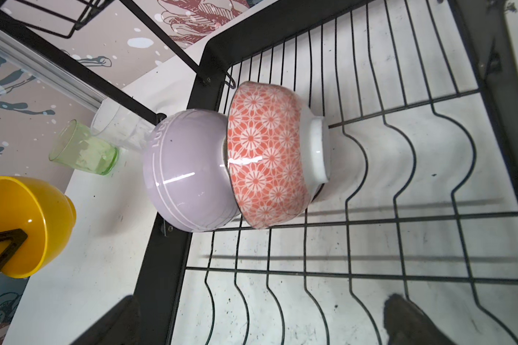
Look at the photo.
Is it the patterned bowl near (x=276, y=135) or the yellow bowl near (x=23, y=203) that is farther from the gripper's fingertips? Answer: The yellow bowl.
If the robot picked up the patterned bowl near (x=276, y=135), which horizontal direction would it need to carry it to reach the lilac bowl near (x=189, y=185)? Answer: Left.
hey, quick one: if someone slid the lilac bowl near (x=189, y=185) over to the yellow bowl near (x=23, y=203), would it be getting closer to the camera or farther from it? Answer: Farther.
